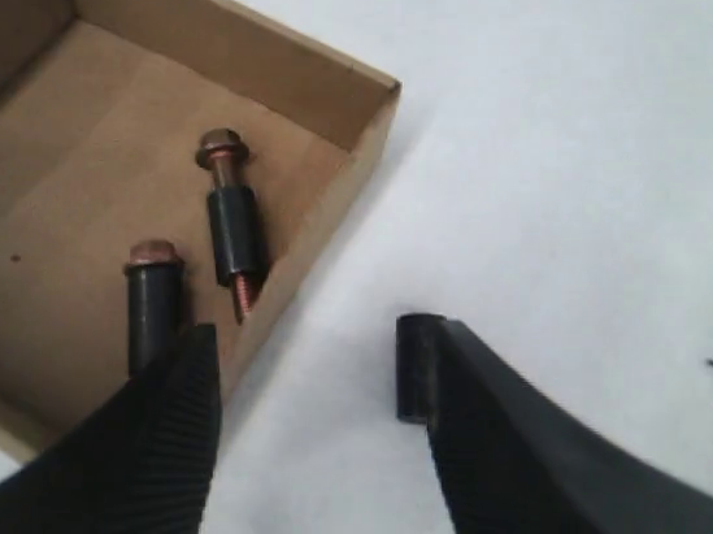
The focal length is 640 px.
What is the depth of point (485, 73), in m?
0.28
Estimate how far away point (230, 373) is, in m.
0.19
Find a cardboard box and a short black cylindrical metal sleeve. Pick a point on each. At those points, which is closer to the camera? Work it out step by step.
Cardboard box: at (56, 105), depth ~ 25.5 cm
Short black cylindrical metal sleeve: at (240, 254), depth ~ 21.6 cm
Compare the depths: 21.6 < 25.5
Closer: short black cylindrical metal sleeve
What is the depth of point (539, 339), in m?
0.23
